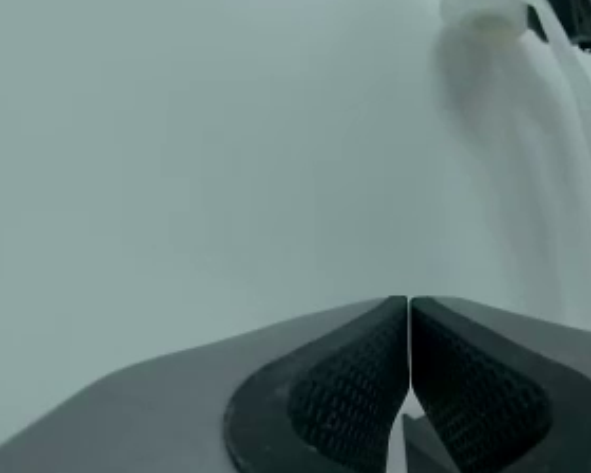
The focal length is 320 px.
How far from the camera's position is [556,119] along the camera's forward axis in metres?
0.278

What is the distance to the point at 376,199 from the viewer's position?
0.207 m

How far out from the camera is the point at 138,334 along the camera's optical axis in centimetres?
16.9

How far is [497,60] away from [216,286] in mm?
324

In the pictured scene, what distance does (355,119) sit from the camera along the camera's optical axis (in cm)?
20.0

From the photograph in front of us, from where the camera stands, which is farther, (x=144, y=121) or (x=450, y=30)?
(x=450, y=30)

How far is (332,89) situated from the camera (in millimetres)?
195

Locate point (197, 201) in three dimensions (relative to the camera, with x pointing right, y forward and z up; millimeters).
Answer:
(-52, 175, 17)

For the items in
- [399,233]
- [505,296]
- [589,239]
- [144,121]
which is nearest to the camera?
[144,121]

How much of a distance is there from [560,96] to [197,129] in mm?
421

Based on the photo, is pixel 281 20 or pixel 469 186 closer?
pixel 281 20

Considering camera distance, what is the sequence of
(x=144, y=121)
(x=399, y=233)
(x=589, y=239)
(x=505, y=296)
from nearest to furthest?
(x=144, y=121)
(x=399, y=233)
(x=505, y=296)
(x=589, y=239)

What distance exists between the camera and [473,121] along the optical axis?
23.5 cm

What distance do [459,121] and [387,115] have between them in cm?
7.6

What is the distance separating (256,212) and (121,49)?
11.9 centimetres

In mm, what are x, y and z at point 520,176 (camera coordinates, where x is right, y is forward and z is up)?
(214, 254, 48)

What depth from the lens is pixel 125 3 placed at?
155 mm

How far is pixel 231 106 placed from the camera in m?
0.178

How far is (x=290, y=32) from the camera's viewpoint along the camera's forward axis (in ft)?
0.607

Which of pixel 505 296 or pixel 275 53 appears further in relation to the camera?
pixel 505 296

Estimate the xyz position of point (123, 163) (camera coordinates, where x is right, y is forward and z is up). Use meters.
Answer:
(-0.090, 0.164, 0.033)

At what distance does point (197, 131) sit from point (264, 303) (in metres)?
0.100

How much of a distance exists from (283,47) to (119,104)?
10.4 cm
